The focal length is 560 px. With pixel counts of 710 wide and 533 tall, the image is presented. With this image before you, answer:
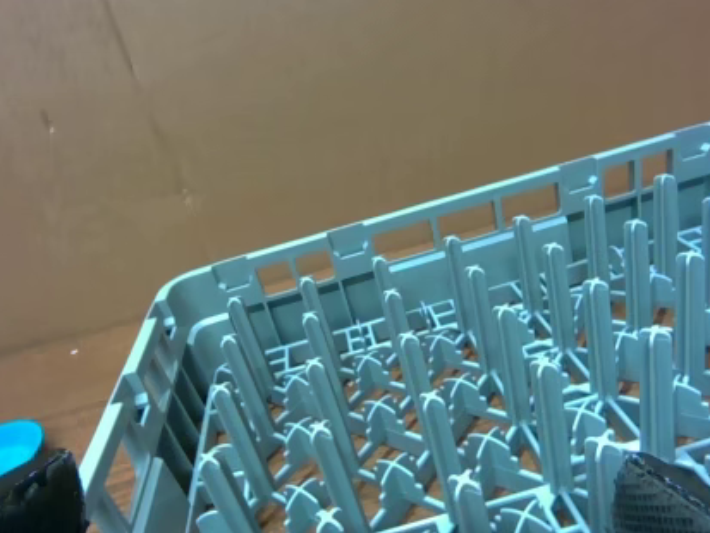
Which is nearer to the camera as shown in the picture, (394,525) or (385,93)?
(394,525)

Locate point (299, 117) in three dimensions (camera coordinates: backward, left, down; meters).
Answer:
(-0.558, 0.055, -0.148)

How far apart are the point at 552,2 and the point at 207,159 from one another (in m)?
0.37

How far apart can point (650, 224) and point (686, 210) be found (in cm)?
4.4

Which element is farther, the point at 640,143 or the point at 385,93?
the point at 385,93

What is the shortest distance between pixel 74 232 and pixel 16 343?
0.17 meters

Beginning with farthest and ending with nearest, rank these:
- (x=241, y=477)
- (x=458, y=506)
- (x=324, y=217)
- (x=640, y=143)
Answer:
(x=324, y=217) → (x=640, y=143) → (x=241, y=477) → (x=458, y=506)

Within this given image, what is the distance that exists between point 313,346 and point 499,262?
16.6 cm

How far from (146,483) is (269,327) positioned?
188 millimetres

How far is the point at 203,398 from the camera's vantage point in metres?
0.43

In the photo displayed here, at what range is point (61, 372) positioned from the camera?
0.58m

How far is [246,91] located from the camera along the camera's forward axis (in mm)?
544

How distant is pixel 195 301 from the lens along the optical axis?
0.45 meters

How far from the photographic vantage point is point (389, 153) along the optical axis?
0.58 meters

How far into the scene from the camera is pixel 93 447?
267 millimetres

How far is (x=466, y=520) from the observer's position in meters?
0.21

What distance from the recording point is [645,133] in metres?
0.59

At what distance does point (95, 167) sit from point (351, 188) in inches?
10.37

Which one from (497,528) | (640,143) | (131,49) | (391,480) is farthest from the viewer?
(131,49)

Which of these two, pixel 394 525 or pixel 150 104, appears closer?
pixel 394 525

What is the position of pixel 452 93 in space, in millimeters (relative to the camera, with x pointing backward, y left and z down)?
(-559, -97, -172)

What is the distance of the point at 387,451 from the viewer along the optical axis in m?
0.36

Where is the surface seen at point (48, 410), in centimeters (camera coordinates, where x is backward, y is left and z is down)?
(-51.3, 28.7, 13.5)
